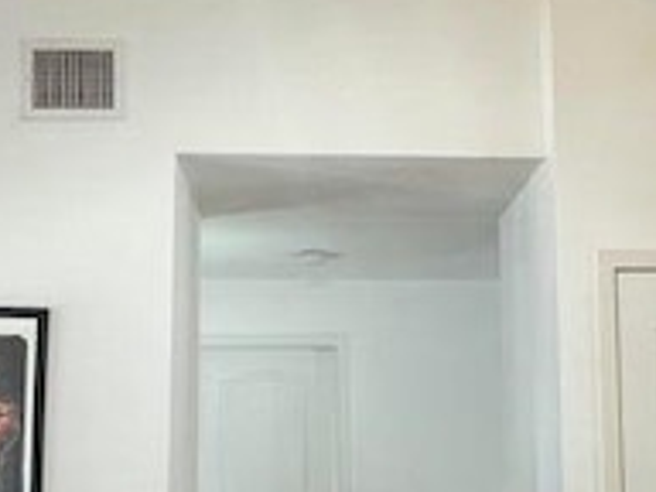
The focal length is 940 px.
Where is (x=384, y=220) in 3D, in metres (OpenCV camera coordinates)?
(0.22, -0.08, 3.63)

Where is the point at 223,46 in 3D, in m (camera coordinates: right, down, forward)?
(-0.30, -0.57, 2.86)

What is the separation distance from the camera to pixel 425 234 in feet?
12.9

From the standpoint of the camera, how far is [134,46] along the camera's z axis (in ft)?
9.38

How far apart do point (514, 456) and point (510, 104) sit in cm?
120

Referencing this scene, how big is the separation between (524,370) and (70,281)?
1.47 metres

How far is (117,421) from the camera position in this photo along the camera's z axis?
263 cm

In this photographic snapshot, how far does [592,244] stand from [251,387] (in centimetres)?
270

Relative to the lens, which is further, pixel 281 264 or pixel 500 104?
pixel 281 264

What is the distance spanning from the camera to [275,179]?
9.98 ft

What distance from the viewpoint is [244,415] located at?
497 centimetres

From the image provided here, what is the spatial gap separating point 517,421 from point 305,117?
125cm

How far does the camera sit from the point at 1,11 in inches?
113

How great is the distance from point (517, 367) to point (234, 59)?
54.2 inches

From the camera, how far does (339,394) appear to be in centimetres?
494

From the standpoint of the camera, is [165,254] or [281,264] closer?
[165,254]

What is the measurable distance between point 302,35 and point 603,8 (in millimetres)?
881

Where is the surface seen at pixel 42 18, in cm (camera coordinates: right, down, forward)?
(-83, -65, 287)

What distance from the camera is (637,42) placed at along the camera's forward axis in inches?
111

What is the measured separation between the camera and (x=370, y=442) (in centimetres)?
492
